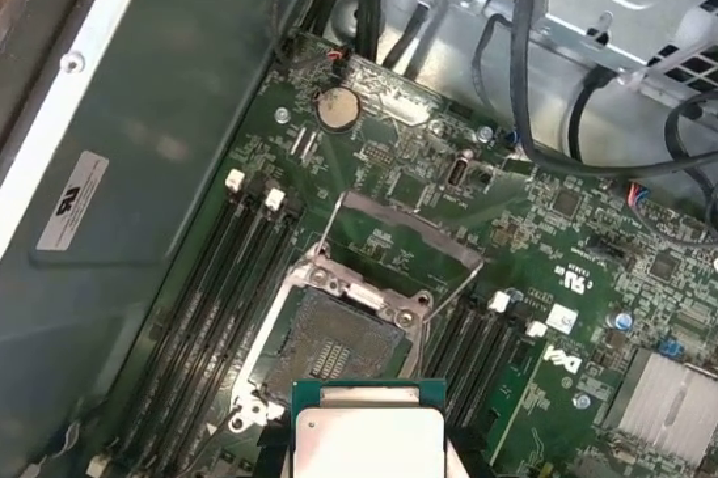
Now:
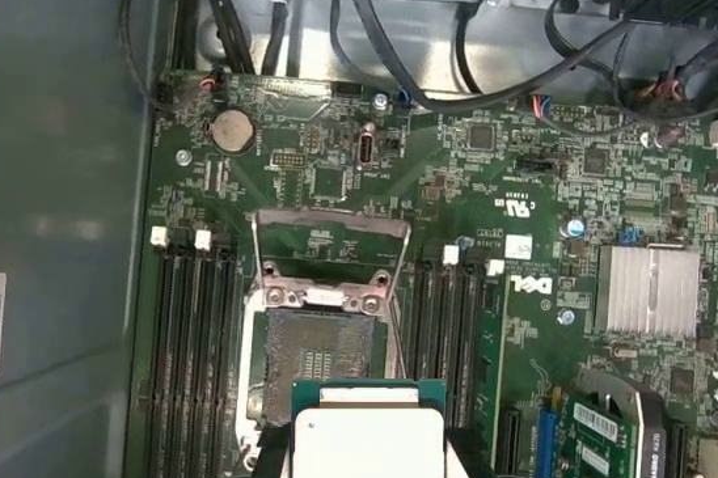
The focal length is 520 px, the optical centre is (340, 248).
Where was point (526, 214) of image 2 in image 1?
[580, 290]
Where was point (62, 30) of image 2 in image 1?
out of view
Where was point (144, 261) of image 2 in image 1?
[209, 197]
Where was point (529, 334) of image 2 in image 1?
[541, 404]
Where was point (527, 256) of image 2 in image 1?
[566, 330]
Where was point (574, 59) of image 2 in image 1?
[683, 164]
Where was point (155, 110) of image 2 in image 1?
[274, 61]
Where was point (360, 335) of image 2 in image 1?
[384, 345]
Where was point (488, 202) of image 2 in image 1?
[549, 265]
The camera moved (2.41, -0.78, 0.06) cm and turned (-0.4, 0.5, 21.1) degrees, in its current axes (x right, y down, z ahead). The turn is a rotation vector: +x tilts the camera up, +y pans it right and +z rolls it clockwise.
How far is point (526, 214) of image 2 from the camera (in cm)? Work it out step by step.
Match in image 1: (580, 290)
Lens distortion: small
Without the rotation = (580, 290) rotated by (0.4, -0.5, -21.1) degrees = (573, 198)
Parallax in x = 573 − 526 = 47 px
Pixels from centre = 573 − 340 = 233 px
Depth = (focal length × move right − pixels from centre × move ahead) / parallax = (520 × 2.41 − 233 × 0.06) / 47 = (1253.2 − 13.98) / 47 = 1239.22 / 47 = 26.4 cm
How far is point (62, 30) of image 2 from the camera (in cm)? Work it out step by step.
Match in image 1: out of view, so can't triangulate
Estimated depth ≈ 17.2 cm
